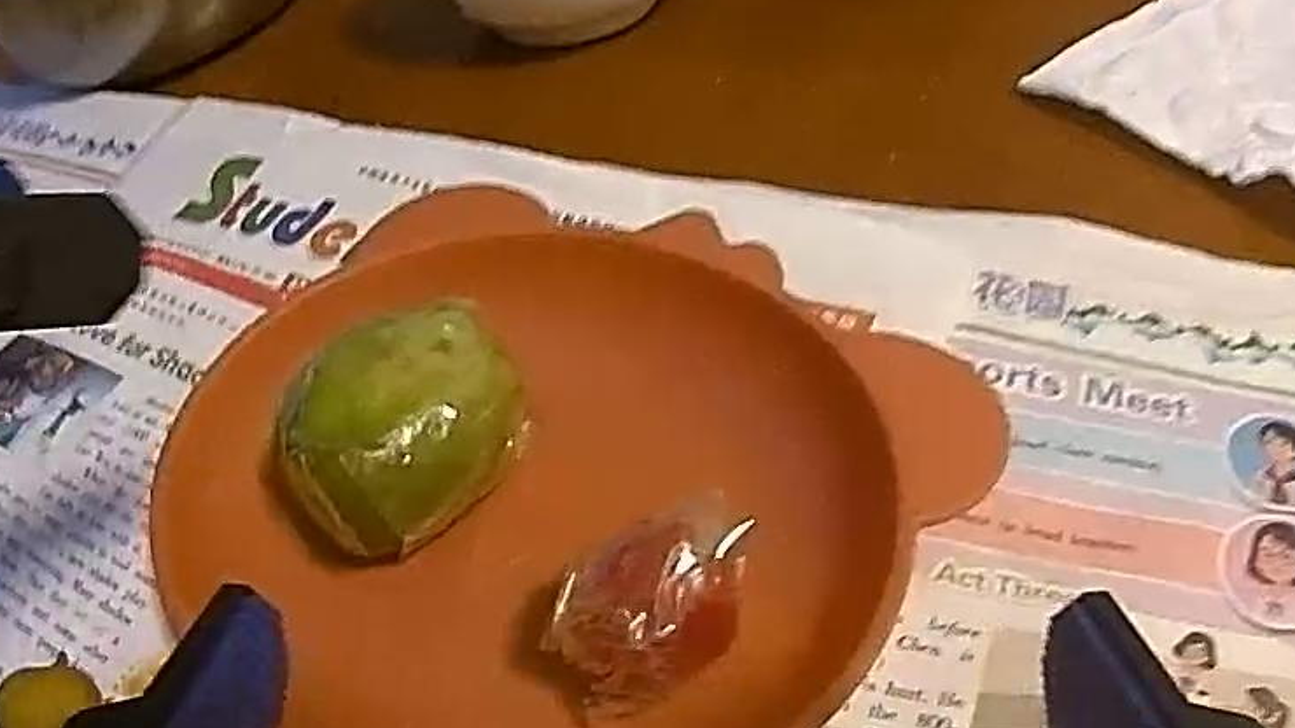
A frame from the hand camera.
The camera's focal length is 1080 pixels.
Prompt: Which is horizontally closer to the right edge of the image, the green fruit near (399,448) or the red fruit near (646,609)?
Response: the red fruit

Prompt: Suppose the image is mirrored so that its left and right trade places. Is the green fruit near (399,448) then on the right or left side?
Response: right

